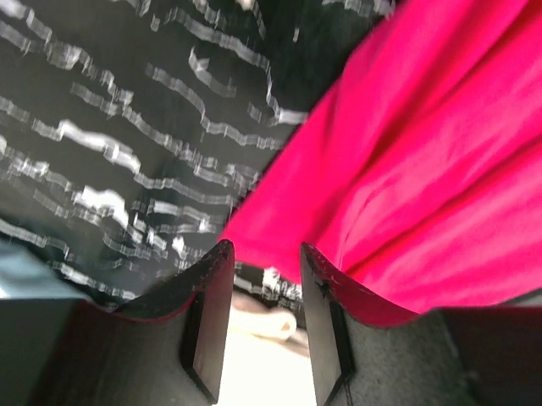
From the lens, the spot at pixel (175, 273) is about 28.8 centimetres away.
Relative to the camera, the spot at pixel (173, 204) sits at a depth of 23.0 centimetres.
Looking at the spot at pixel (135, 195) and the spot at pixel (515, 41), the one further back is the spot at pixel (135, 195).
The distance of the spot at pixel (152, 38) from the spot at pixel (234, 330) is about 22.4 centimetres.
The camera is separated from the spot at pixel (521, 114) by 14.1 centimetres.
